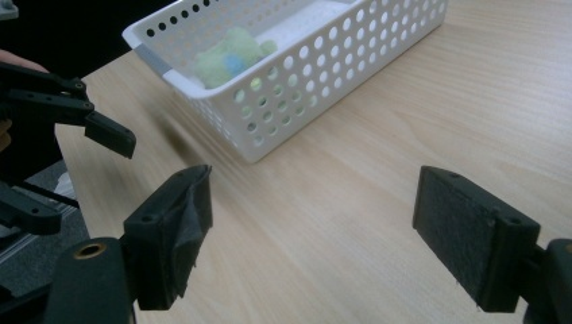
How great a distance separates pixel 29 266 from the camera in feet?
3.547

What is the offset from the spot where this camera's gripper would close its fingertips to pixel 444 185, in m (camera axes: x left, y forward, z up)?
(-0.037, -0.028, 0.000)

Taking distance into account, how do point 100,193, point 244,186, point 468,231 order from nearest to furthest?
point 468,231, point 244,186, point 100,193

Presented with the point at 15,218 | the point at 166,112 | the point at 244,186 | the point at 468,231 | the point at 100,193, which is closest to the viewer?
the point at 468,231

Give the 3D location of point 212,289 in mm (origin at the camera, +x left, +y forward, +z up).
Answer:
(48, 194, -85)

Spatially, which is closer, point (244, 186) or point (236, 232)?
point (236, 232)

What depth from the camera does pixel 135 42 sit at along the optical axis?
10.91 inches

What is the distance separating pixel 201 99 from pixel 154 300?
5.64 inches

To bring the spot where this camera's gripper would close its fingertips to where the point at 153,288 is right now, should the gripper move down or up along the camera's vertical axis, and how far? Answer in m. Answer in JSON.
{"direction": "down", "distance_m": 0.023}

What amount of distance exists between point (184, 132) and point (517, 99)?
0.983 feet

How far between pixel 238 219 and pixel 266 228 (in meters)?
0.025

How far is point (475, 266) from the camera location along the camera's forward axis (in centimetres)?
7.3

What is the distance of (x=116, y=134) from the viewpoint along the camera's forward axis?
9.08 inches

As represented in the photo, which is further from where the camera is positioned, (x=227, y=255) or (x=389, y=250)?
(x=227, y=255)

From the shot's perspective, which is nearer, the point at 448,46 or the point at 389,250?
the point at 389,250

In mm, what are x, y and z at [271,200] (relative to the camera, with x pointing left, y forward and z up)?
(10, 227, -30)

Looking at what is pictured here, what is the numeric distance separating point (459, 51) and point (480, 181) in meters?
0.151

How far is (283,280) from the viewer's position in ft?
0.609

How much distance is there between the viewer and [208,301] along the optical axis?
0.189 m

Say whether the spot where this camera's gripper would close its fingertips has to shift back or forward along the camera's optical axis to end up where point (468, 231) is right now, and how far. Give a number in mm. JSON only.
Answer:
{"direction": "back", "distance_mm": 37}

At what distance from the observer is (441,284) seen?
0.531 ft

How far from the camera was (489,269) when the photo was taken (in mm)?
69

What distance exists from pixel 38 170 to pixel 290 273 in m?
1.456

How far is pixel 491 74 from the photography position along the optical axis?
25.1 centimetres

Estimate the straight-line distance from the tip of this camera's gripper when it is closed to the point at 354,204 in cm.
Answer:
10.5

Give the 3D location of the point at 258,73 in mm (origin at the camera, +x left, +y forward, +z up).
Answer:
(18, 198, 59)
